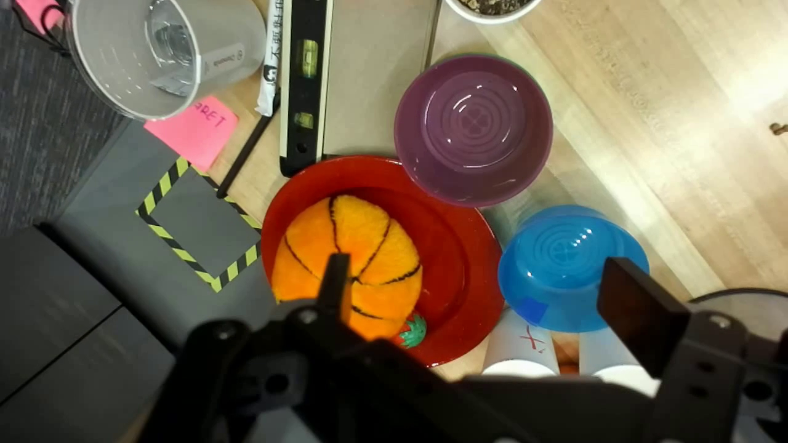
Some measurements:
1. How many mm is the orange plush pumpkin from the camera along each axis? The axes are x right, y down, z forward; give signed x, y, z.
(-44, 3, 388)
